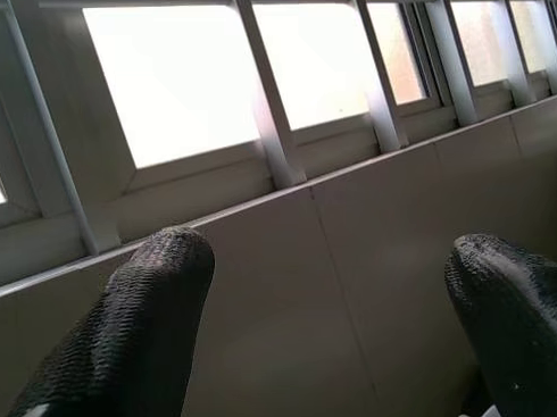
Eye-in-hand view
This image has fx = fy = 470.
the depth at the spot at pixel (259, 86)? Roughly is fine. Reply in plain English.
From the viewpoint of this photo, the spot at pixel (259, 86) is 45 centimetres away.
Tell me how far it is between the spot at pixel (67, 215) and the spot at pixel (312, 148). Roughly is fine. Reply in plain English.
The straight-line distance between the spot at pixel (67, 215) and the spot at pixel (312, 148) is 26 centimetres.
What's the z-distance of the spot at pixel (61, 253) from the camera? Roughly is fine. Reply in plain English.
The depth of the spot at pixel (61, 253) is 35 centimetres.
